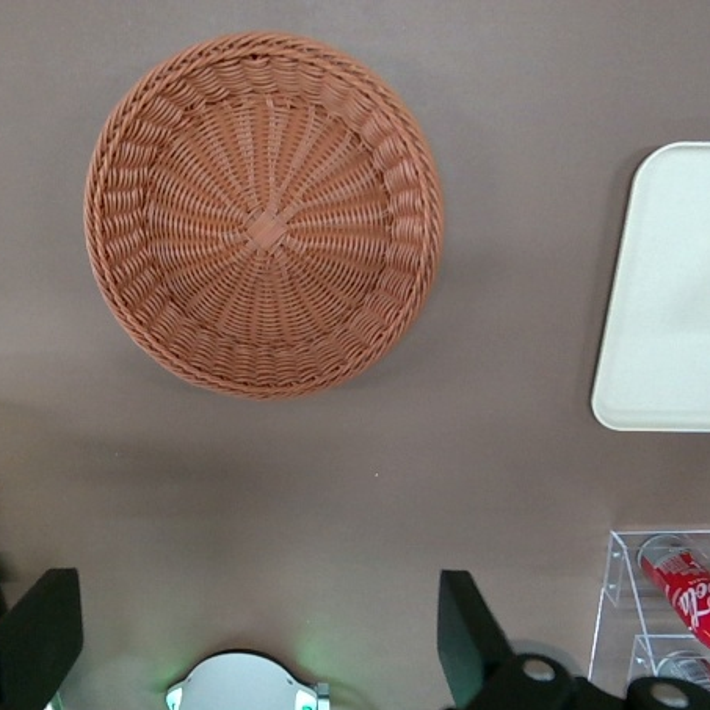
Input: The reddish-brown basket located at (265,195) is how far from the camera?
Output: 20.7 inches.
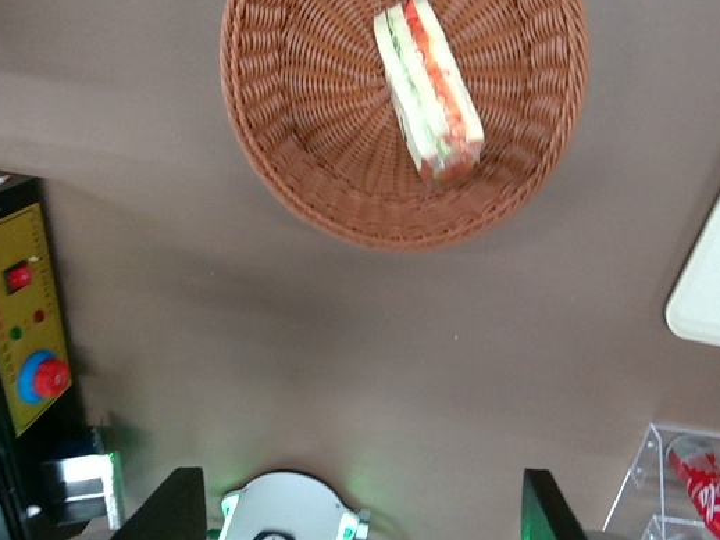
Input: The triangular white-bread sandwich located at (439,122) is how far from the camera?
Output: 15.1 inches.
